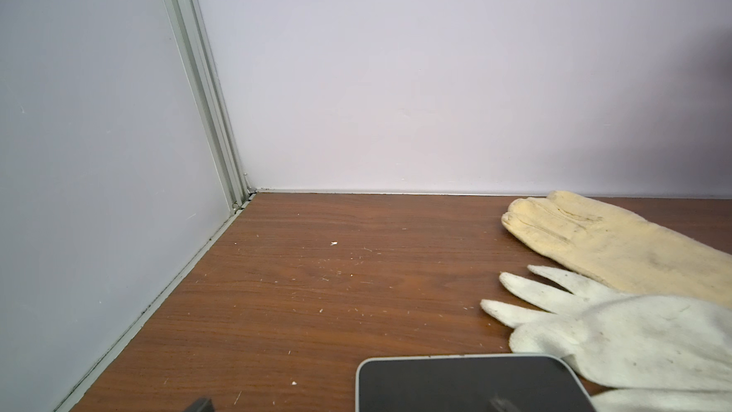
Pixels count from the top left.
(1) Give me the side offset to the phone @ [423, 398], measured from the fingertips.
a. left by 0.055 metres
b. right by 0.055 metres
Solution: b
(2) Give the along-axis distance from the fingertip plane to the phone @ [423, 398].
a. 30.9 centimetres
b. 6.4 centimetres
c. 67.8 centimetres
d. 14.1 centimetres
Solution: b
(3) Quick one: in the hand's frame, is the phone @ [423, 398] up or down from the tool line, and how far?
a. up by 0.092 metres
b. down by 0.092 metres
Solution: b
